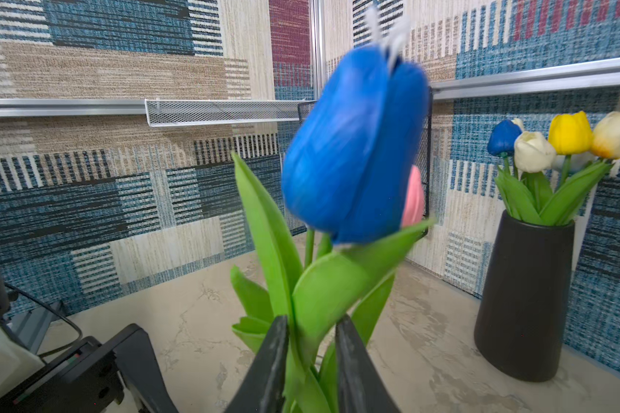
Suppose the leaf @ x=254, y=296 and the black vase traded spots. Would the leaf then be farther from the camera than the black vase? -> Yes
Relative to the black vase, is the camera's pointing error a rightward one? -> No
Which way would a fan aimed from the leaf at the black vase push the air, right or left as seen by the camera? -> Right
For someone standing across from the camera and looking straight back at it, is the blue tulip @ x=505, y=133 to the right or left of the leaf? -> Left
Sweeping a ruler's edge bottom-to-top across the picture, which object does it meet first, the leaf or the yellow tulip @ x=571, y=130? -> The leaf
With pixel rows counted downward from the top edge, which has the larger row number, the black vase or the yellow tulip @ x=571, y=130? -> The black vase
